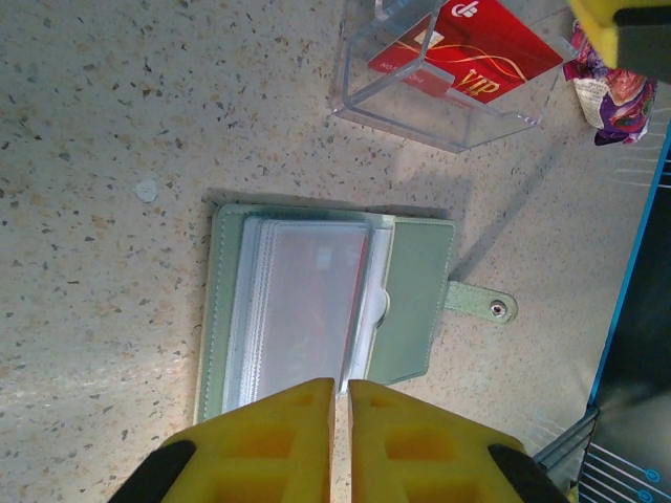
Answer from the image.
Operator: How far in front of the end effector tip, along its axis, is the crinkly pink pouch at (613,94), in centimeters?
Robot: 25.4 centimeters.
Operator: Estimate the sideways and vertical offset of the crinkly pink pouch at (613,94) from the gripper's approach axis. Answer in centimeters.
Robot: 19.9 centimeters right / 4.0 centimeters up.
